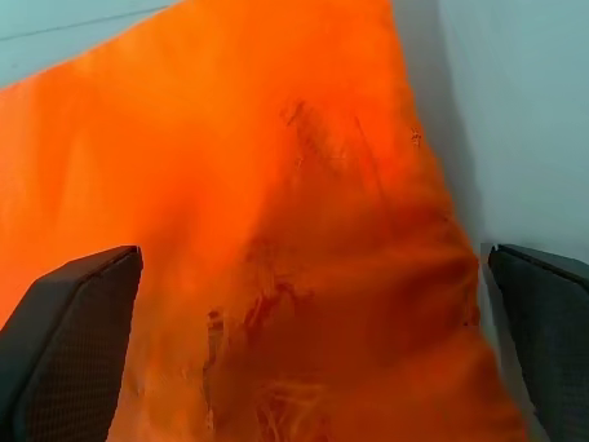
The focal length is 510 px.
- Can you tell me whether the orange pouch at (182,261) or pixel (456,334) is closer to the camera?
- That's pixel (456,334).
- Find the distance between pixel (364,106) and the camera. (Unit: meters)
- Roughly 0.109 meters from the viewpoint.
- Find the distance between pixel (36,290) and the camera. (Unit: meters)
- Approximately 0.074 meters.
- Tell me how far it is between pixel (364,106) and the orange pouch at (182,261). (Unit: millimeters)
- The distance is about 52 millimeters.
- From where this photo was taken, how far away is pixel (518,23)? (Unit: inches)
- Looks like 4.8 inches.
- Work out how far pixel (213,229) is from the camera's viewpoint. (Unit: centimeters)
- I'd estimate 11.3 centimeters.
